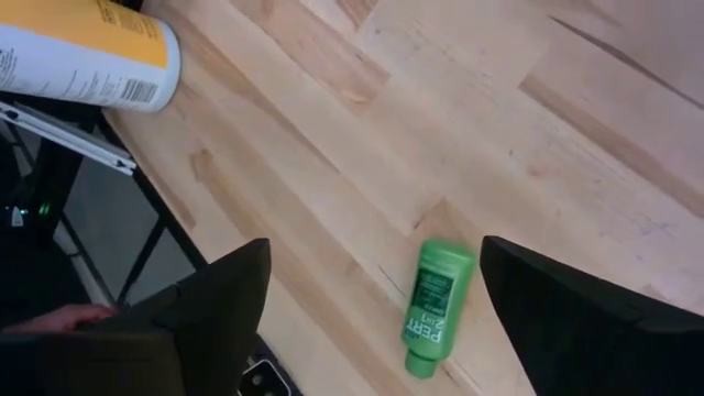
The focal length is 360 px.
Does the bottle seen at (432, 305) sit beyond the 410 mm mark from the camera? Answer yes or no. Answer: no
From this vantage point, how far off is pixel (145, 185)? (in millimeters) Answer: 449 mm or so.
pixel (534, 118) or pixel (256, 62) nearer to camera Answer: It's pixel (534, 118).
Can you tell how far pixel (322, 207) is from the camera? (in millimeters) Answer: It's 319 mm away.
